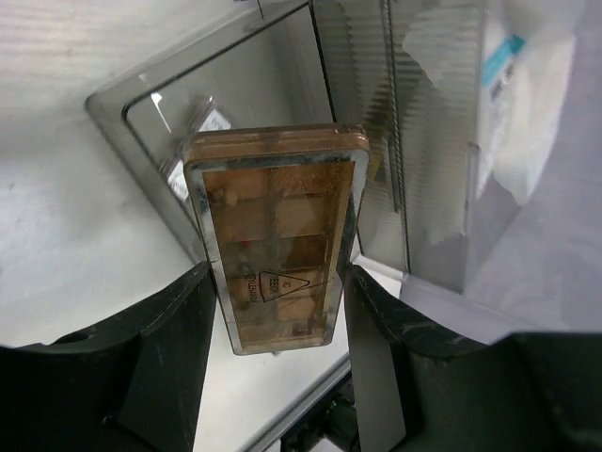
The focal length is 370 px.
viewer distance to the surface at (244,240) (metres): 0.125
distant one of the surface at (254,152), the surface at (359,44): surface at (359,44)
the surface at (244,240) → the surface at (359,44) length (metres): 0.157
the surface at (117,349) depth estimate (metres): 0.066
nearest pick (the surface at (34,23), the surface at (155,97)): surface at (34,23)
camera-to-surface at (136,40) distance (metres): 0.207
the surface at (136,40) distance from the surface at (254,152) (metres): 0.159
